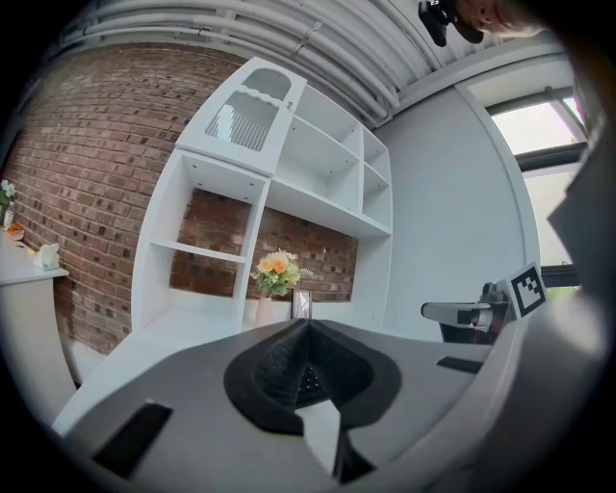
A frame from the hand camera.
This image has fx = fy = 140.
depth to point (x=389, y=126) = 1106 mm
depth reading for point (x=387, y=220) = 749 mm
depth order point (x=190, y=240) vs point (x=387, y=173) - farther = Point (x=387, y=173)
